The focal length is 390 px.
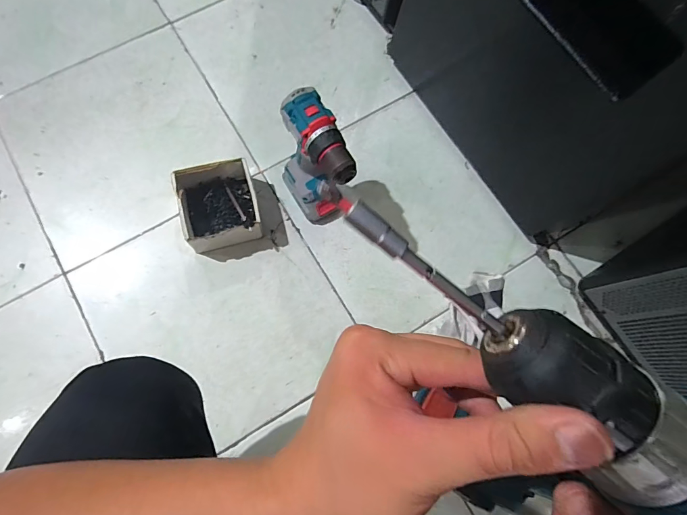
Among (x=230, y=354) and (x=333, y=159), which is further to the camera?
(x=230, y=354)

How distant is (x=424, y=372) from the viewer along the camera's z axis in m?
0.172

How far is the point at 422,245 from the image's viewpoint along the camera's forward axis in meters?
0.734

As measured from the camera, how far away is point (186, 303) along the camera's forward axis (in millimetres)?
657

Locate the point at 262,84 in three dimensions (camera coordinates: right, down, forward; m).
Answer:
(-0.168, -0.355, 0.775)

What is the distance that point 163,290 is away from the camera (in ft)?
2.147

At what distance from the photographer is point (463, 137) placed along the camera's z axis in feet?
2.515

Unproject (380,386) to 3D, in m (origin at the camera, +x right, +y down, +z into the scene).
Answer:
(0.015, 0.054, 0.165)

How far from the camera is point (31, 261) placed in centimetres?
64.7

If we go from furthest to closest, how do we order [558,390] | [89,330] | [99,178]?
1. [99,178]
2. [89,330]
3. [558,390]

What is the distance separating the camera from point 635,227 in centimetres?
75.1

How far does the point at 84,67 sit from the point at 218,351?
64.8 cm

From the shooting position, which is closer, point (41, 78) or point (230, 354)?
point (230, 354)

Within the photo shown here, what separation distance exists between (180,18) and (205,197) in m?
0.434

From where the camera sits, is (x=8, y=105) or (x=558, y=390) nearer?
(x=558, y=390)

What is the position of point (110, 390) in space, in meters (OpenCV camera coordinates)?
(-0.198, 0.113, 0.308)

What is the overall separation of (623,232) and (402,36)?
0.543 m

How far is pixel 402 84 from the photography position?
31.92 inches

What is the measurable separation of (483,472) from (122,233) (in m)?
0.700

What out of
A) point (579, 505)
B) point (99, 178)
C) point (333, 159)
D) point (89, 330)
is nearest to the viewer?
point (579, 505)

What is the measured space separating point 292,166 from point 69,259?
1.425 feet

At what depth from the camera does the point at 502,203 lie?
2.511ft

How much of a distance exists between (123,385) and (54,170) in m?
0.585
